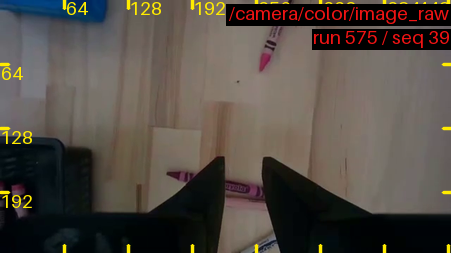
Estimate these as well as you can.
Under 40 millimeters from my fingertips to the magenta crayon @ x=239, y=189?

No.

